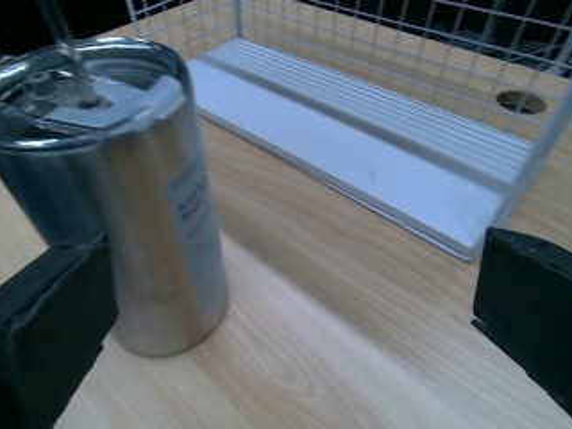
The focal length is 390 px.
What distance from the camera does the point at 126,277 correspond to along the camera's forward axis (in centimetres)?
18.1

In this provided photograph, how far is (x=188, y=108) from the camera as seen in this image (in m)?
0.153

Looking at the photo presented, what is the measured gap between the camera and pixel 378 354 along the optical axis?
24.6 centimetres

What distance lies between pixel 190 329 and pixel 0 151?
147 mm

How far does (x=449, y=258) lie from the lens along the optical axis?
0.297 meters

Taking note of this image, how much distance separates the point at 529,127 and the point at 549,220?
12.4 cm

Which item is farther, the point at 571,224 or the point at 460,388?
the point at 571,224

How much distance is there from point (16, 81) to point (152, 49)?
5.8cm

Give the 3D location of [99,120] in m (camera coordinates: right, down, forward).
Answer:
(-0.071, -0.036, 0.144)

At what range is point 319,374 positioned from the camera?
23.6 centimetres

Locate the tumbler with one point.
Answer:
[117,188]

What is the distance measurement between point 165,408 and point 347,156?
249 mm

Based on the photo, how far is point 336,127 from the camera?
38.8cm

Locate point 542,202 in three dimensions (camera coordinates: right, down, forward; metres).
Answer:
(0.214, -0.010, 0.338)

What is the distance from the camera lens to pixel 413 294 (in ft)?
0.904

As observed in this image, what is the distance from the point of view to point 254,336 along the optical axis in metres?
0.251

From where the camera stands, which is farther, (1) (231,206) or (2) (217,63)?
(2) (217,63)

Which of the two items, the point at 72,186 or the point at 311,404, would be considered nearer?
the point at 72,186
